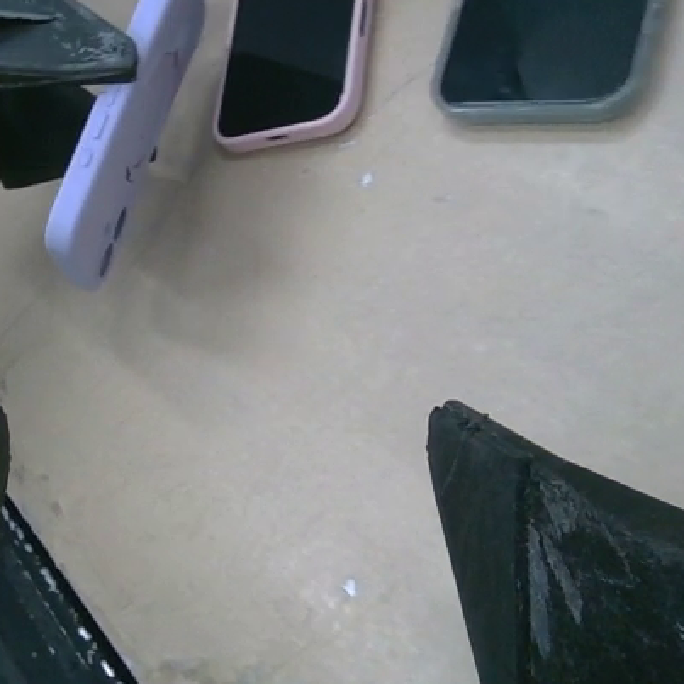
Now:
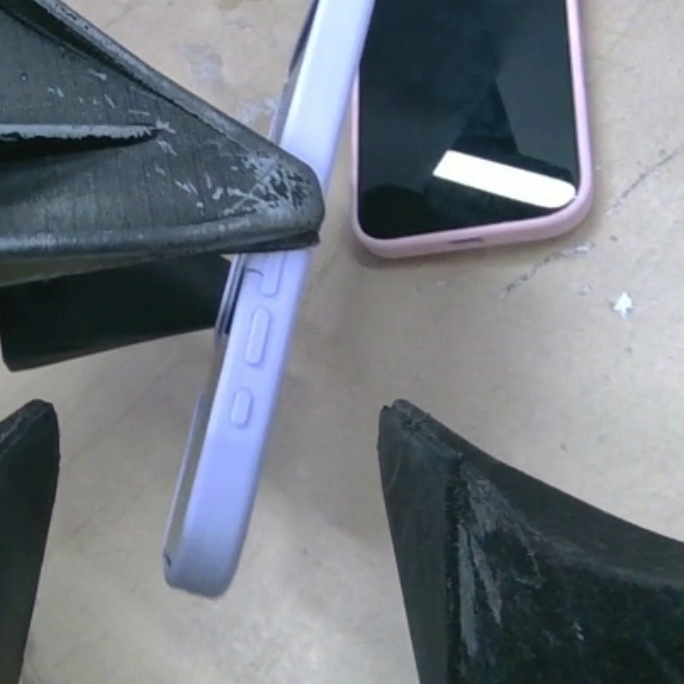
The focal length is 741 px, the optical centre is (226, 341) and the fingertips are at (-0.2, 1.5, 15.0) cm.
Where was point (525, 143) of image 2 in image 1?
[319, 67]
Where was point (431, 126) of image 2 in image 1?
[268, 54]
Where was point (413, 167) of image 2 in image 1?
[252, 84]
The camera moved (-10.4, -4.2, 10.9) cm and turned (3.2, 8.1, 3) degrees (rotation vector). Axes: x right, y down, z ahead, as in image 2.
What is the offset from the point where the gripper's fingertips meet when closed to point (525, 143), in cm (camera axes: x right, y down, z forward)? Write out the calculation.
Match in image 1: (319, 67)
Lens distortion: small
Without the rotation = (319, 67) rotated by (-3.2, -8.1, -3) degrees = (200, 113)
Parallax in x = 200 − 525 = -325 px
Pixels from centre = 200 − 226 = -26 px
Depth = (focal length × move right − pixels from centre × move ahead) / parallax = (741 × (-10.4) − (-26) × 10.9) / (-325) = (-7706.4 − (-283.4)) / (-325) = -7423 / (-325) = 22.8 cm
Right of the camera = (x − centre x) × depth / focal length = (525 − 226) × 22.8 / 741 = 9.2 cm
Down from the camera = (y − centre y) × depth / focal length = (143 − 341) × 22.8 / 741 = -6.1 cm
Offset = (right, down, depth) − fingertips = (9.2, -6.1, 22.8) − (-0.2, 1.5, 15.0) = (9.4, -7.6, 7.8) cm
Between the fingers? no
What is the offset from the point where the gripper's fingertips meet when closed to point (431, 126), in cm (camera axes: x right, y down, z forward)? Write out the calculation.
Match in image 1: (268, 54)
Lens distortion: small
Without the rotation = (268, 54) rotated by (-3.2, -8.1, -3) degrees = (149, 101)
Parallax in x = 149 − 431 = -282 px
Pixels from centre = 149 − 226 = -77 px
Depth = (focal length × move right − pixels from centre × move ahead) / parallax = (741 × (-10.4) − (-77) × 10.9) / (-282) = (-7706.4 − (-839.3)) / (-282) = -6867.1 / (-282) = 24.4 cm
Right of the camera = (x − centre x) × depth / focal length = (431 − 226) × 24.4 / 741 = 6.8 cm
Down from the camera = (y − centre y) × depth / focal length = (126 − 341) × 24.4 / 741 = -7.1 cm
Offset = (right, down, depth) − fingertips = (6.8, -7.1, 24.4) − (-0.2, 1.5, 15.0) = (7.0, -8.6, 9.4) cm
Between the fingers? no
